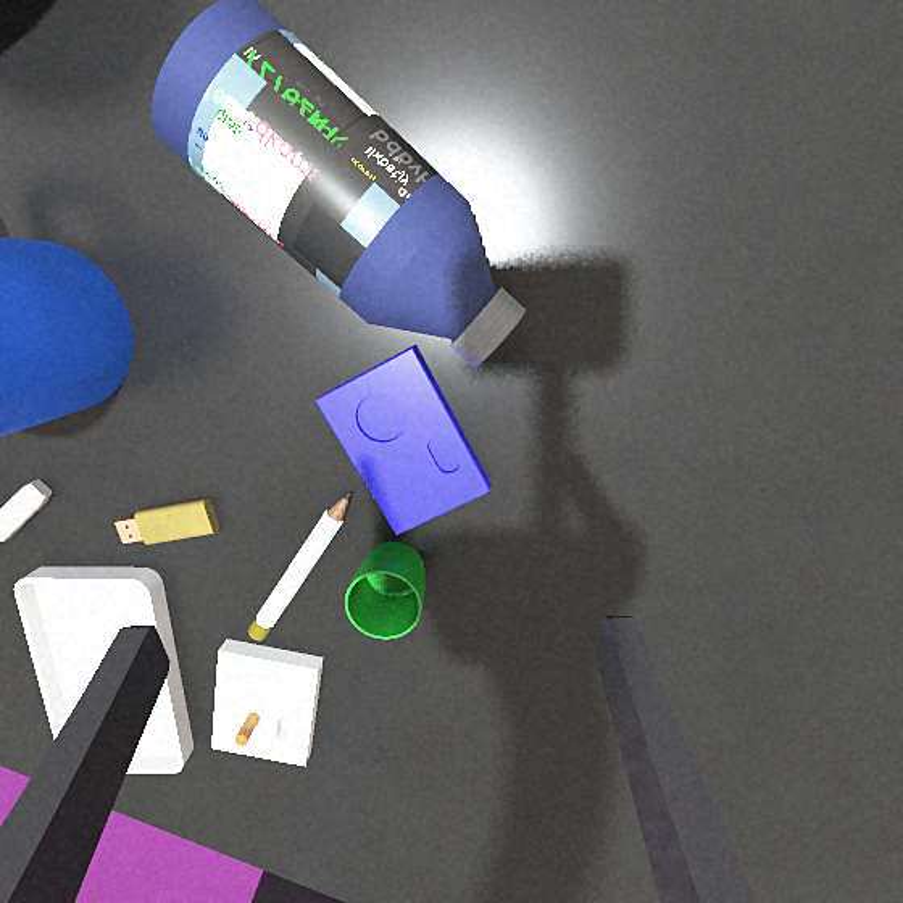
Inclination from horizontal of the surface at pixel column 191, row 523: 0 deg
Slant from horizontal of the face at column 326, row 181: 4 deg
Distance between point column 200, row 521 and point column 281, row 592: 53 mm
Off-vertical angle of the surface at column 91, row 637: 90 deg
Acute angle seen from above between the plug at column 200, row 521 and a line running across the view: 12 deg
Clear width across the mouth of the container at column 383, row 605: 32 mm
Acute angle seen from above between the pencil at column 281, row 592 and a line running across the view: 56 deg
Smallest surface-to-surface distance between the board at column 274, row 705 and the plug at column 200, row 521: 62 mm
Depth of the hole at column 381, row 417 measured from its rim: 4 mm
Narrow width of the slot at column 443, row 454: 10 mm
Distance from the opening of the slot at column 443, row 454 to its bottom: 3 mm
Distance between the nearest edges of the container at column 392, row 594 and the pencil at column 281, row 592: 19 mm
